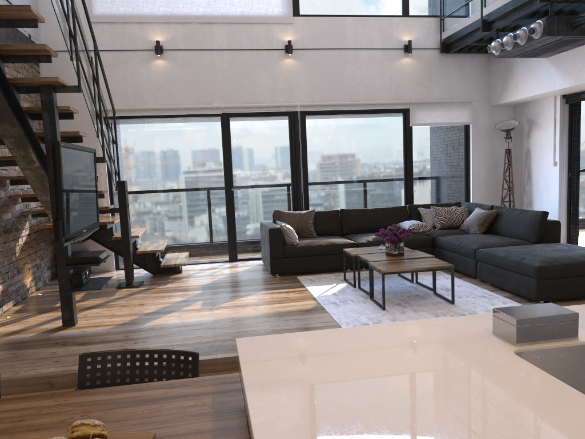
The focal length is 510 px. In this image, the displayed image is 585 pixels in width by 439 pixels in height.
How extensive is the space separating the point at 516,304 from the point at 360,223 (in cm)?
271

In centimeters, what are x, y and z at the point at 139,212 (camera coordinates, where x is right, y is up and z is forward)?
(-206, 19, 684)

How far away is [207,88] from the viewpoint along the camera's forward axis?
6.77 metres

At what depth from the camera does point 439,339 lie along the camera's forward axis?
5.03ft

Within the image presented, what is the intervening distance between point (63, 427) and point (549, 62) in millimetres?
6547

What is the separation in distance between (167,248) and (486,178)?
4.78 meters

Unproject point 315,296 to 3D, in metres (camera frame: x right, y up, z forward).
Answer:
(0.22, -0.68, 4.92)

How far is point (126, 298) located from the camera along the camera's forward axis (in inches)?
206

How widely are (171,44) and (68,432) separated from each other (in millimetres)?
6231

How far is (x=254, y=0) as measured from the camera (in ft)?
22.1

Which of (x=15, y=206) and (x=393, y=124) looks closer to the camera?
(x=15, y=206)

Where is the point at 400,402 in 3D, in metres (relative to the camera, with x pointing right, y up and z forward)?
(0.24, -0.39, 1.14)

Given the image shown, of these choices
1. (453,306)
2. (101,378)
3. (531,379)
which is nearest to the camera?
(531,379)

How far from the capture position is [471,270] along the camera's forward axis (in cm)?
536

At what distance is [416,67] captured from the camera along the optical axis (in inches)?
284

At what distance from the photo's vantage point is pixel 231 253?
7095mm

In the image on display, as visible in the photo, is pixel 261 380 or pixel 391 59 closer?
pixel 261 380

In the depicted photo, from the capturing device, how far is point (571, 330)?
57.9 inches

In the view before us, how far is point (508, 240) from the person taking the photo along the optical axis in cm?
550

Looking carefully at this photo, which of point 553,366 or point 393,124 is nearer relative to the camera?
point 553,366

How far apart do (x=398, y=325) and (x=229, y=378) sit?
59cm

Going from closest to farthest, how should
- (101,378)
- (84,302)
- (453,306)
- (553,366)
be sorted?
(553,366)
(101,378)
(453,306)
(84,302)

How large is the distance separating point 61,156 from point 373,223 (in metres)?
4.17
